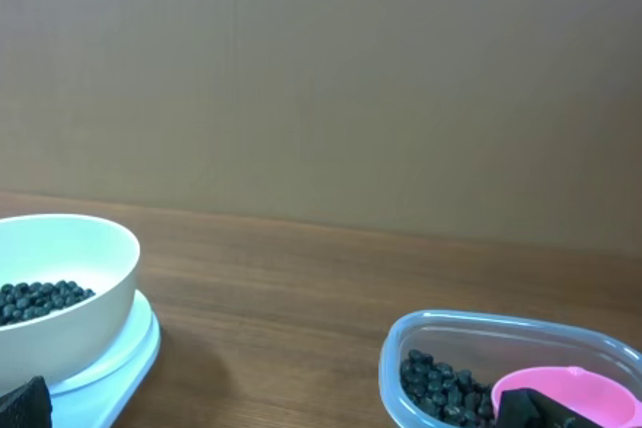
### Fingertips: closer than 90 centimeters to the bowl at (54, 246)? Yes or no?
Yes

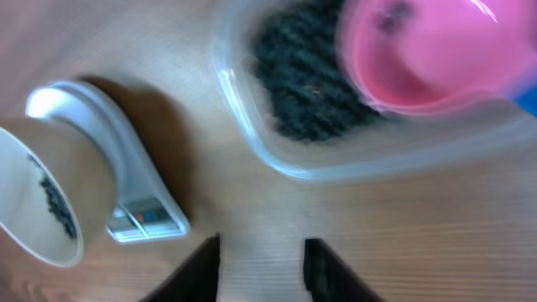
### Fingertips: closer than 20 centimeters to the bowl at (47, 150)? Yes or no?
No

